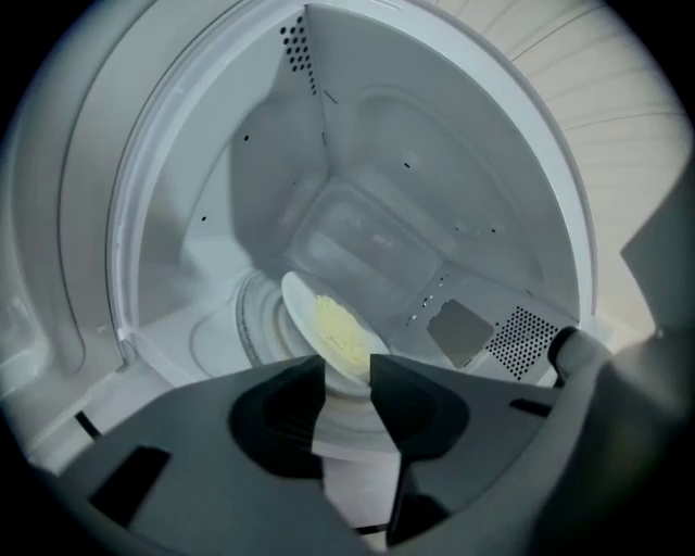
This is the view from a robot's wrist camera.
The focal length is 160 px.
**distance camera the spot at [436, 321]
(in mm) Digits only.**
256

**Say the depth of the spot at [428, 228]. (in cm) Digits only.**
24

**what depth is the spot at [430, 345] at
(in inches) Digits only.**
9

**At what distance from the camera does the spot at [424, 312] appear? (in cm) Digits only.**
30

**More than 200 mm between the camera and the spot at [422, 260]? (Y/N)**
Y.

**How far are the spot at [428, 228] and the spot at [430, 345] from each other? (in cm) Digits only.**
19

